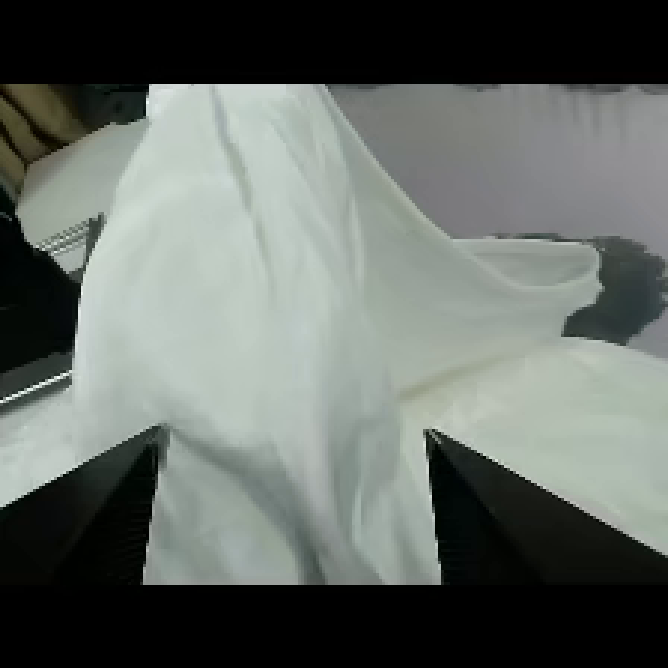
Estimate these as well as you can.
Need depth of the spot at pixel (416, 201) from the camera.
660 mm

Estimate the real-world distance between the spot at pixel (87, 171) and the spot at pixel (135, 141).
87 mm

How far does the camera sit from the spot at pixel (90, 129)?
1190 mm

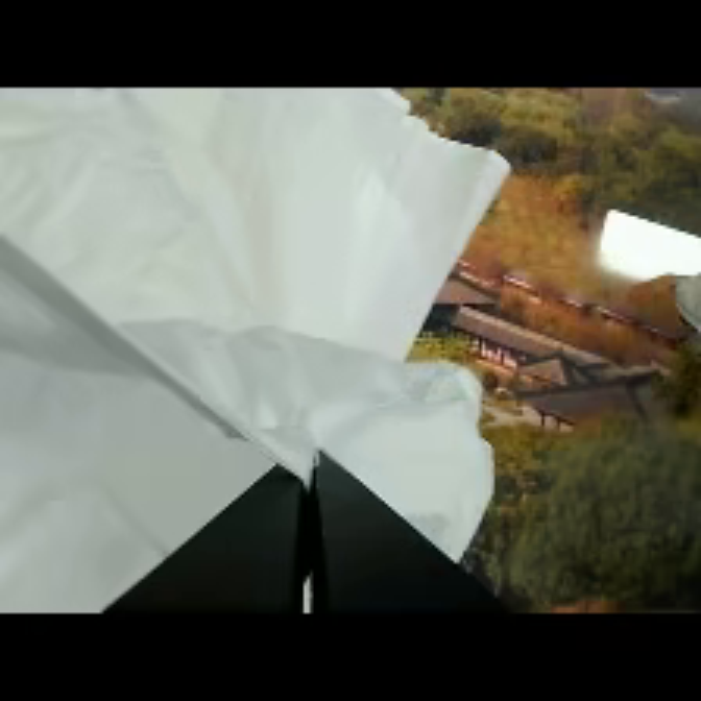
Need depth of the spot at pixel (524, 373) from the camera.
504 mm

Estimate the real-world distance between the spot at pixel (549, 517) and the spot at pixel (524, 373).
106 mm

How far does the camera sit from the spot at pixel (583, 195)?
514 mm

